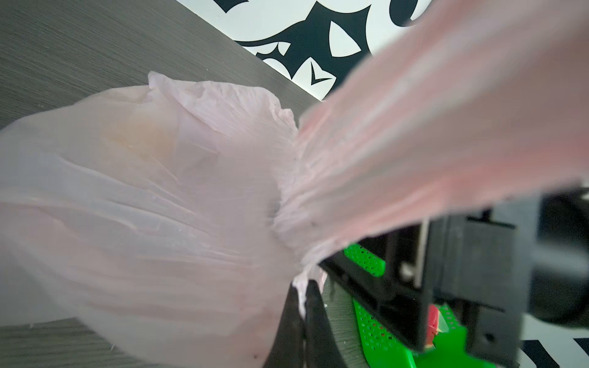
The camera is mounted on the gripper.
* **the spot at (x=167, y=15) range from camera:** 40.2 cm.
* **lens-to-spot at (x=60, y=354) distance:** 15.7 cm.
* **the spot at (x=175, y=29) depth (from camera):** 39.9 cm.
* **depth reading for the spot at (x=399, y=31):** 56.3 cm.
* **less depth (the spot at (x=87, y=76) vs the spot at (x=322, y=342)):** The spot at (x=322, y=342).
